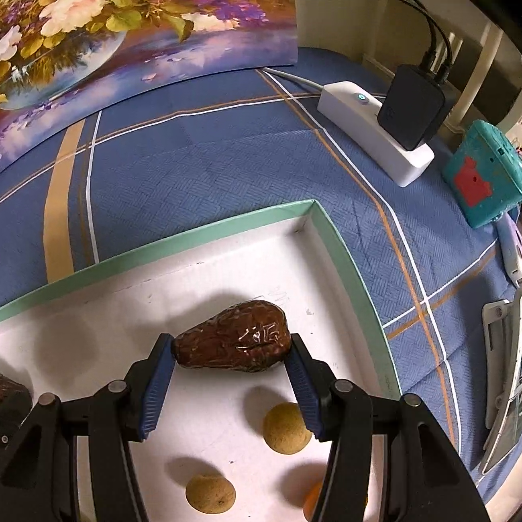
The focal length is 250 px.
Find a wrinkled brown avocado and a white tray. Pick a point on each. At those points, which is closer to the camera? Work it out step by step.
Wrinkled brown avocado: pixel (247, 337), depth ~ 9.7 cm
White tray: pixel (75, 336), depth ~ 13.1 cm
Comparison: 9.7 < 13.1
Closer to the camera: wrinkled brown avocado
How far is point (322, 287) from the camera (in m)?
0.132
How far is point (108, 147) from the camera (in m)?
0.178
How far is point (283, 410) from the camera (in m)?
0.100
